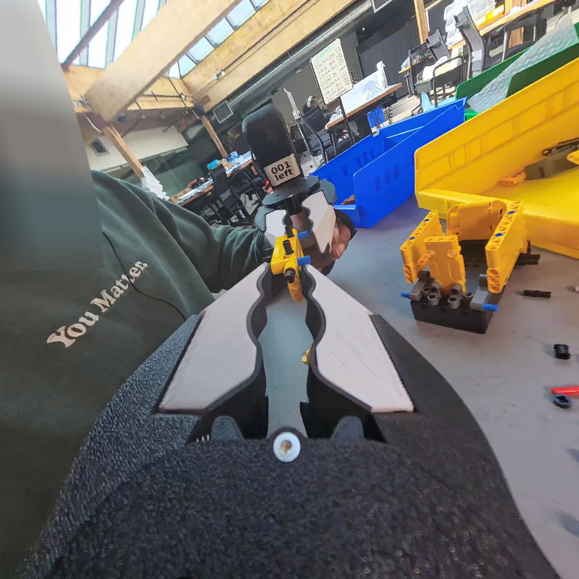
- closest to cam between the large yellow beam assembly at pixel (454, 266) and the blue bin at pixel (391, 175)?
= large yellow beam assembly
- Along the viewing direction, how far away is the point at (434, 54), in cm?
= 321.4
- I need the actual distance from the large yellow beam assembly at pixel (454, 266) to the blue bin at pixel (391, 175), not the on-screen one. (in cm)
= 29.1
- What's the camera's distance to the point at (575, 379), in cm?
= 15.2
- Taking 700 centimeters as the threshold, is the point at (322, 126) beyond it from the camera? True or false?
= false
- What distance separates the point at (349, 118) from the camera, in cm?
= 241.7
